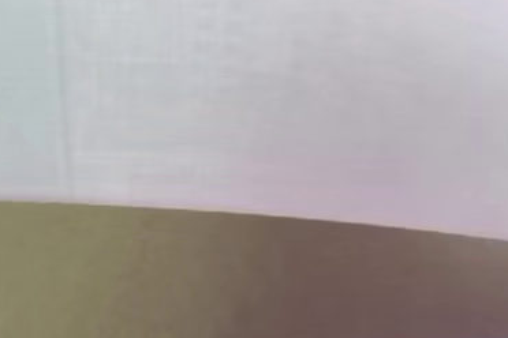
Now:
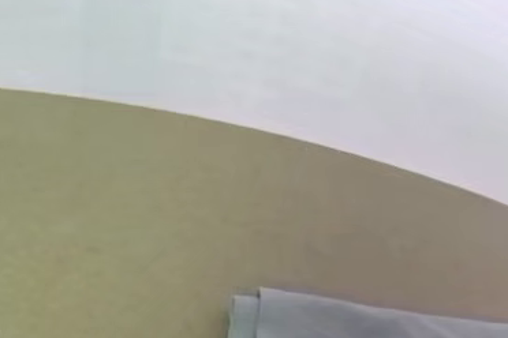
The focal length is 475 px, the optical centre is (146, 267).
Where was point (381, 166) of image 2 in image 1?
[454, 237]
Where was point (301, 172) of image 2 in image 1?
[335, 292]
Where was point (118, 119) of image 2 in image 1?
out of view
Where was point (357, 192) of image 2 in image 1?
[431, 309]
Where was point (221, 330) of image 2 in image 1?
out of view
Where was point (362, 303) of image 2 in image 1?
out of view
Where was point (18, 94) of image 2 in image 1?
out of view
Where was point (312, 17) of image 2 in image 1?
out of view
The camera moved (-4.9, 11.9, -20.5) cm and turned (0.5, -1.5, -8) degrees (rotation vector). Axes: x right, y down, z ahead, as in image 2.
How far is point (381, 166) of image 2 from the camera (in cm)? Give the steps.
Same point in image 1: (454, 237)
Lens distortion: too large to triangulate
Estimated depth ≈ 45.4 cm
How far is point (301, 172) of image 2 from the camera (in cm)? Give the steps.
Same point in image 1: (335, 292)
Lens distortion: too large to triangulate
Estimated depth ≈ 42.9 cm
